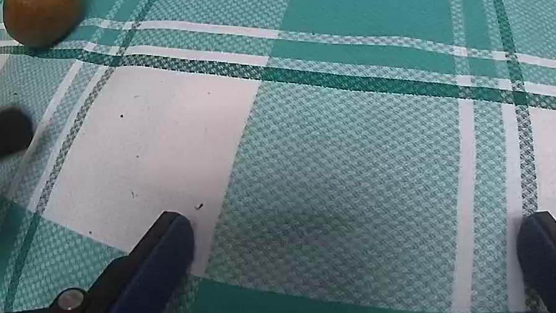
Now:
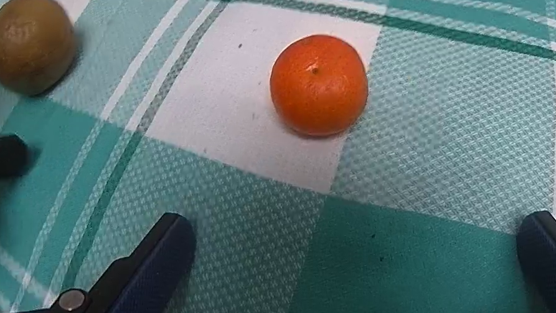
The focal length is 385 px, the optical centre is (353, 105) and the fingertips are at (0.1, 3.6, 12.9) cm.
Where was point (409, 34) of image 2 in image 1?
[290, 87]
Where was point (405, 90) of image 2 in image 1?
[281, 155]
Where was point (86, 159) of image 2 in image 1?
out of view
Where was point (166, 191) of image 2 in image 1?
[61, 273]
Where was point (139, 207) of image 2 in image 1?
[41, 288]
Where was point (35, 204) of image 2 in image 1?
out of view
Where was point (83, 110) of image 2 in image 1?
out of view
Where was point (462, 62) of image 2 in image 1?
[348, 114]
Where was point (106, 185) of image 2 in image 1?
[15, 266]
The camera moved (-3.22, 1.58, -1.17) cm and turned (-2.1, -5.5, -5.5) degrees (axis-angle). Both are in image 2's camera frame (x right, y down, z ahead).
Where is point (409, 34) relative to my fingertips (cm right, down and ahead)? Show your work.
Same point in image 1: (290, 87)
Lens distortion: small
Corrected for the turn = (290, 87) rotated by (2.1, 5.5, 5.5) degrees = (330, 69)
Parallax in x = 330 - 409 = -79 px
Pixels from centre = 330 - 353 = -23 px
Depth = (focal length · move right - pixels from centre · move ahead) / parallax = (385 · (-3.22) - (-23) · (-1.17)) / (-79) = (-1239.7 - 26.91) / (-79) = -1266.61 / (-79) = 16.0 cm
Right of the camera = (x - centre x) · depth / focal length = (409 - 353) · 16.0 / 385 = 2.3 cm
Down from the camera = (y - centre y) · depth / focal length = (34 - 105) · 16.0 / 385 = -3.0 cm
From the fingertips = (right, down, depth) - fingertips = (2.3, -3.0, 16.0) - (0.1, 3.6, 12.9) = (2.2, -6.6, 3.1) cm
Is that point where the fingertips would close? no
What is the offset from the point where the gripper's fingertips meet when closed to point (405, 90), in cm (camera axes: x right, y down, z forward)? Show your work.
Same point in image 1: (281, 155)
Lens distortion: small
Corrected for the turn = (281, 155) rotated by (2.1, 5.5, 5.5) degrees = (315, 135)
Parallax in x = 315 - 405 = -90 px
Pixels from centre = 315 - 353 = -38 px
Depth = (focal length · move right - pixels from centre · move ahead) / parallax = (385 · (-3.22) - (-38) · (-1.17)) / (-90) = (-1239.7 - 44.46) / (-90) = -1284.16 / (-90) = 14.3 cm
Right of the camera = (x - centre x) · depth / focal length = (405 - 353) · 14.3 / 385 = 1.9 cm
Down from the camera = (y - centre y) · depth / focal length = (90 - 105) · 14.3 / 385 = -0.6 cm
From the fingertips = (right, down, depth) - fingertips = (1.9, -0.6, 14.3) - (0.1, 3.6, 12.9) = (1.8, -4.2, 1.4) cm
Is that point where the fingertips would close? no
